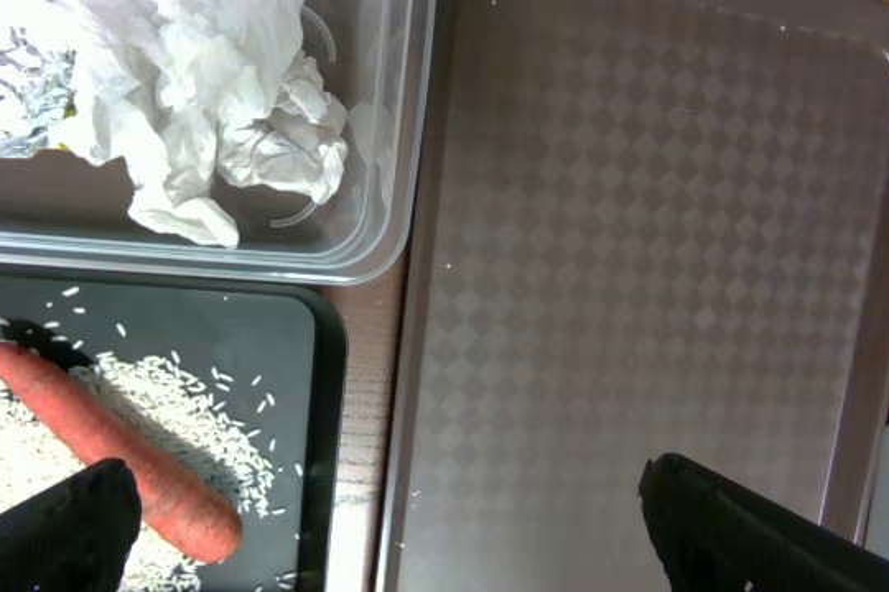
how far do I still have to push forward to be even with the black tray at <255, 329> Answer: 145 millimeters
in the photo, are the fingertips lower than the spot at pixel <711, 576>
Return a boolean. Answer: false
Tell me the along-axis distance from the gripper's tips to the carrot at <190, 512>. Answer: 91 millimeters
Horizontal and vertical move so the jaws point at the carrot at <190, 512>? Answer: 82 millimeters to the left, 109 millimeters down
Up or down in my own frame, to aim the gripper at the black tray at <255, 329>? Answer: down
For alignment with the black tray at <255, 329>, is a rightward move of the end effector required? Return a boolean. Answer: false
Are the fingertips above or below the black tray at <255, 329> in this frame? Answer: below
